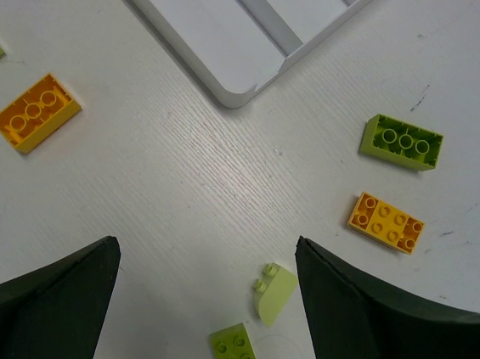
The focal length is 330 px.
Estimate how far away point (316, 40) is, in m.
0.292
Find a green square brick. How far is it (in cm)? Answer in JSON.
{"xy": [231, 345], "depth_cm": 27.7}
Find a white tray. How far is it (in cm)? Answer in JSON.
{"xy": [239, 44], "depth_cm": 30.8}
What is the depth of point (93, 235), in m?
0.293
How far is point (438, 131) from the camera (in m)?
0.319
